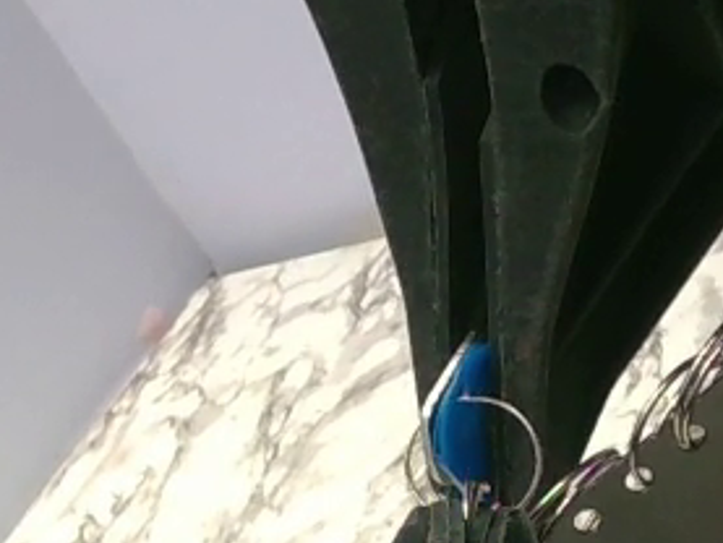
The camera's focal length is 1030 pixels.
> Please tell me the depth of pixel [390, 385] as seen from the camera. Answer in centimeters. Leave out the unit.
72.6
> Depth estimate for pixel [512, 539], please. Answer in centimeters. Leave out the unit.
12.6
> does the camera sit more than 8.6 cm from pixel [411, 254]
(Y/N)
Y
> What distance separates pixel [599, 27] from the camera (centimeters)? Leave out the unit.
12.2
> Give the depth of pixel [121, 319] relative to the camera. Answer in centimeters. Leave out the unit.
97.1
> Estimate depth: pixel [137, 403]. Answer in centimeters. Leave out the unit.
90.1
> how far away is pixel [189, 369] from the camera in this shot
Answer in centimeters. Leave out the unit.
90.3
